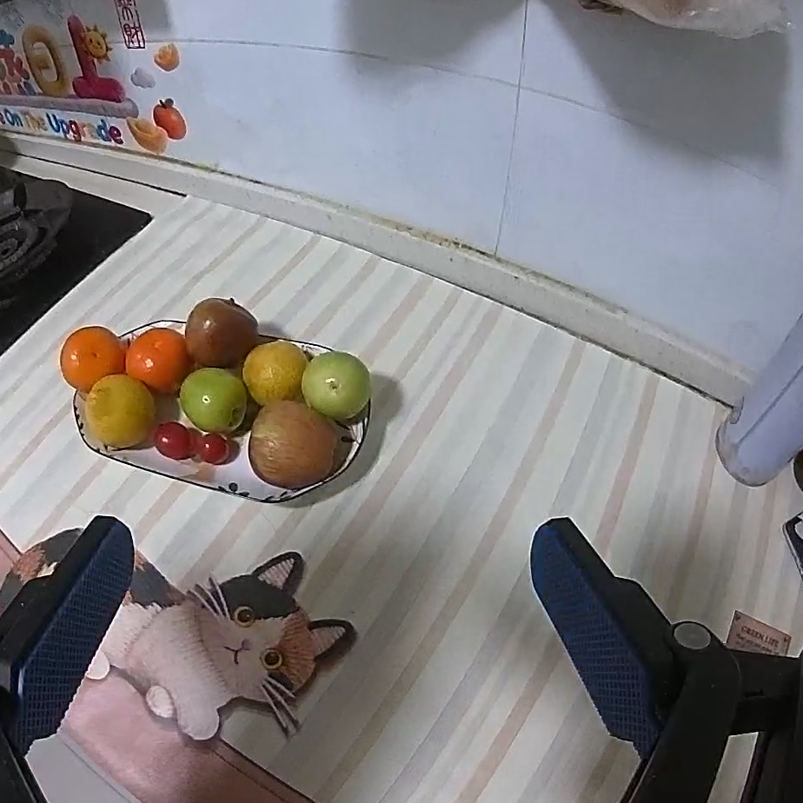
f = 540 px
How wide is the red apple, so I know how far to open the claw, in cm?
7.0 cm.
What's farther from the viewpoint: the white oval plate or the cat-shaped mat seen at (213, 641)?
The white oval plate.
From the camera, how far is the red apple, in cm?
38.8 cm.
